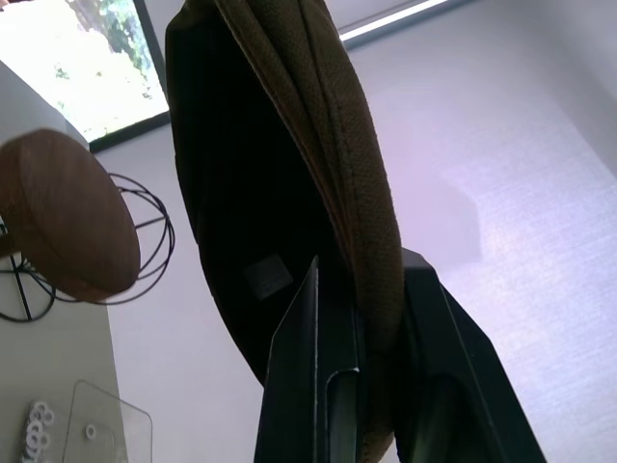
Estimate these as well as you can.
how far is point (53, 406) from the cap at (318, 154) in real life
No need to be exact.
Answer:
~54 cm
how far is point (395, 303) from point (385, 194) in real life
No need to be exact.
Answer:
~2 cm
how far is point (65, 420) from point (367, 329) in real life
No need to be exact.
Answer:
~54 cm
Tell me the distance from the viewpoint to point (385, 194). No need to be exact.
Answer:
~6 cm
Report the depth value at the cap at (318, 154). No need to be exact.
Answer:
~7 cm
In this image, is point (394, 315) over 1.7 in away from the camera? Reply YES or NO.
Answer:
YES
